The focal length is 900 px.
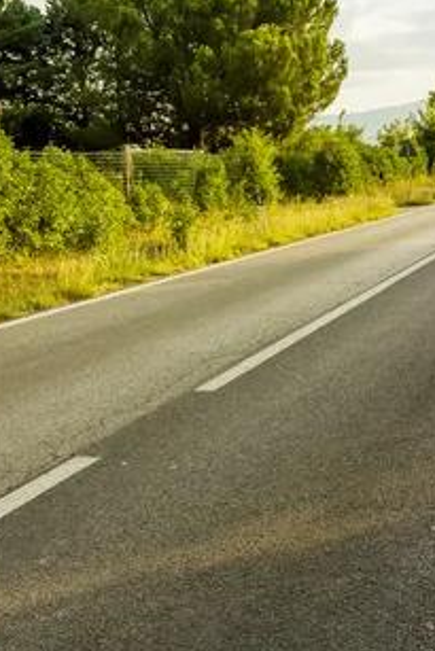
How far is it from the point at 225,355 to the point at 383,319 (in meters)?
2.23

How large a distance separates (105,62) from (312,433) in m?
33.6

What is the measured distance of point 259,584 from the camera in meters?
3.40

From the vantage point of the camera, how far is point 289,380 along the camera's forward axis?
6.70 meters

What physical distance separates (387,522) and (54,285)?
8.86 meters

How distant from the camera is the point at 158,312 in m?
10.4

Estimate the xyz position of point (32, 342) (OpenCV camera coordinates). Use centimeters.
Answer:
(-178, 16, 881)

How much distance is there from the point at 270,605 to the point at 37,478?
1.86 meters

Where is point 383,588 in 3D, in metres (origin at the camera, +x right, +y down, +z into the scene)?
(0.61, 0.96, 3.32)

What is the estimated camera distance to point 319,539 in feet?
12.4

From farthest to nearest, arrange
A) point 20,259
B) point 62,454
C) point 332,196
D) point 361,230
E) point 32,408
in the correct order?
1. point 332,196
2. point 361,230
3. point 20,259
4. point 32,408
5. point 62,454

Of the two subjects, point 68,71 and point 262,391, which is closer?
point 262,391

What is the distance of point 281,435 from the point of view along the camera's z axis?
5.30 metres

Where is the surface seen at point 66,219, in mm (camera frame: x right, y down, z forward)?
(-2563, -1818, 15386)

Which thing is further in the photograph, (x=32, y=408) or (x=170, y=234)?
(x=170, y=234)

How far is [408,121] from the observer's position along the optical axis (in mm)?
53906

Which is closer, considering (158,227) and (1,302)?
(1,302)

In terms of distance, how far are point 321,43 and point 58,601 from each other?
126 feet

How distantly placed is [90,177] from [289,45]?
67.1ft

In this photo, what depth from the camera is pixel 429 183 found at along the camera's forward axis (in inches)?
1886

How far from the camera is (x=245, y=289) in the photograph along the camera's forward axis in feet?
39.8

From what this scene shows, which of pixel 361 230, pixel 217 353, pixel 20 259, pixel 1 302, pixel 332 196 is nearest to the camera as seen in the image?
pixel 217 353

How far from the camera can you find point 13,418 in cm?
595
